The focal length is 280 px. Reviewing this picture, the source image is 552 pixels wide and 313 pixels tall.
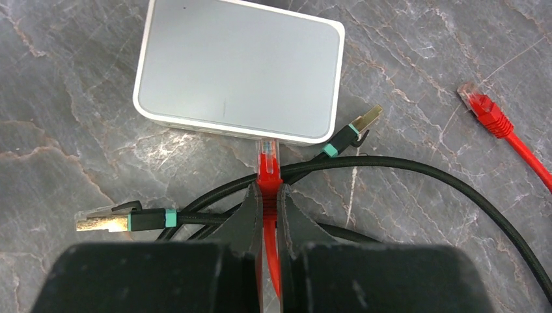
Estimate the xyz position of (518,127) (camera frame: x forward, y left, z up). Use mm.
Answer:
(196, -171, 21)

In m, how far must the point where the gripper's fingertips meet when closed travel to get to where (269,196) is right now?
0.03

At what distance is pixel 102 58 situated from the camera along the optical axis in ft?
0.51

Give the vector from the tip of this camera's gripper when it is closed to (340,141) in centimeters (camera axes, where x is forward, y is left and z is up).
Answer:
(1.3, -3.9, 2.6)

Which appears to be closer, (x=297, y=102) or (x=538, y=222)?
(x=297, y=102)

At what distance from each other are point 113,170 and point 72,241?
0.140ft

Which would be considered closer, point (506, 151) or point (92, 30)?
point (92, 30)

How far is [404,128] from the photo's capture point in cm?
18.2

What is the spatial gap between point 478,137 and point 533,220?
7.1 cm

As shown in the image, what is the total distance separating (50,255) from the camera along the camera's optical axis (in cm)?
14.7

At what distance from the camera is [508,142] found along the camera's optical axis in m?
0.19

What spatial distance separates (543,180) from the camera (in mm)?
195

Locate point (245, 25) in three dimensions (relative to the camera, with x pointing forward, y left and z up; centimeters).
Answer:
(14.5, 1.5, 6.8)

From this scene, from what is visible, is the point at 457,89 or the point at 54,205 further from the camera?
the point at 457,89

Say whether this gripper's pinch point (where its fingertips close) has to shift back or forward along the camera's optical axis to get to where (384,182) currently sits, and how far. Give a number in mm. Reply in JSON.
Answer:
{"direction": "forward", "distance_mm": 29}

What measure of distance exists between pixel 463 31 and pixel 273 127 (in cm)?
15.7

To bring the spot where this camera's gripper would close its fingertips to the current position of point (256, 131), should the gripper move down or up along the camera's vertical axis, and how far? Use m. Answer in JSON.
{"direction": "up", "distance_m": 0.030}

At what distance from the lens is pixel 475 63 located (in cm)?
19.3

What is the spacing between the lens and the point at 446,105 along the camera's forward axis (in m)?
0.19

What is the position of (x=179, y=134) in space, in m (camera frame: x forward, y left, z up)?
(0.160, 0.054, 0.013)

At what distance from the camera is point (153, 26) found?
13.9 centimetres

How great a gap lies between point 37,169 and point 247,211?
0.12 metres

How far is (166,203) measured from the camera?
15.7 cm

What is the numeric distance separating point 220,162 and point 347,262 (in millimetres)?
137

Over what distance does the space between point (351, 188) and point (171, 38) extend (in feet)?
0.43
